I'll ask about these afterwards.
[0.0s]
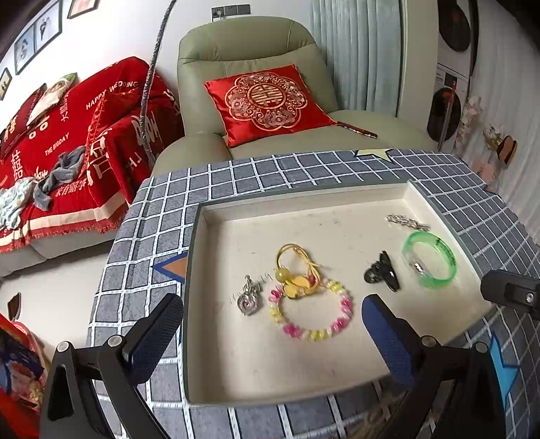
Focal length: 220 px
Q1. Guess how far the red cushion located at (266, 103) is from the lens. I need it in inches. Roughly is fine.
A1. around 28 inches

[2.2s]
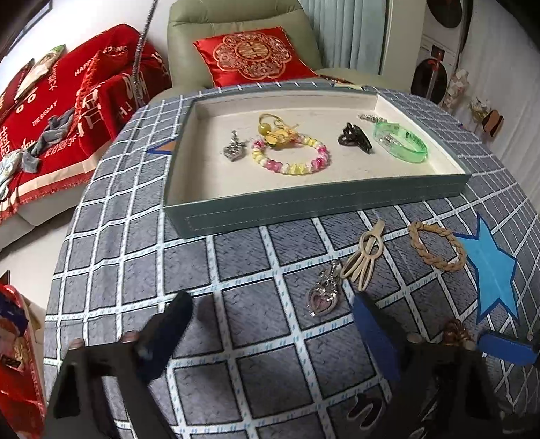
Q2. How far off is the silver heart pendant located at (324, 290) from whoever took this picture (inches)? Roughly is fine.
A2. around 5 inches

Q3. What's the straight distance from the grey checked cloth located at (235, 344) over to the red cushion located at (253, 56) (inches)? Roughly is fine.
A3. around 36 inches

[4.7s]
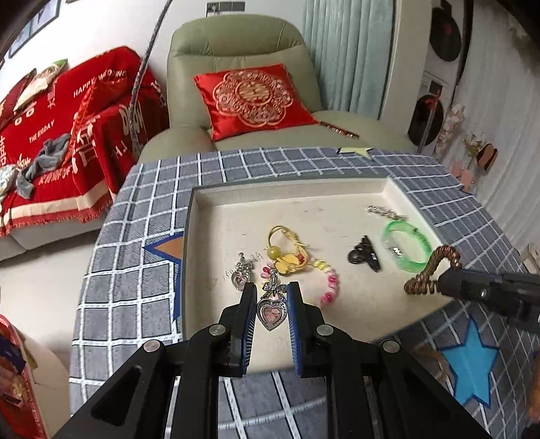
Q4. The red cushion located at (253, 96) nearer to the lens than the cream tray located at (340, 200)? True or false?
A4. false

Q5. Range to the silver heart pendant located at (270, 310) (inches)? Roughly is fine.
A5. around 5 inches

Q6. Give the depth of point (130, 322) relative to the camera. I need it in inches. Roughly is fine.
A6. around 6 inches

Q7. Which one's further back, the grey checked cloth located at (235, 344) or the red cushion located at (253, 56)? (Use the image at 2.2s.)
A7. the red cushion

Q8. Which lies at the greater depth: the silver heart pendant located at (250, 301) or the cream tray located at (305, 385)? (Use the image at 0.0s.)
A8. the silver heart pendant

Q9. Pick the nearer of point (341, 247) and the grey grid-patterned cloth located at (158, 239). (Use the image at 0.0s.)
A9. point (341, 247)

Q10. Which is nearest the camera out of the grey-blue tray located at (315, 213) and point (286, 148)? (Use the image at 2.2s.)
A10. the grey-blue tray located at (315, 213)

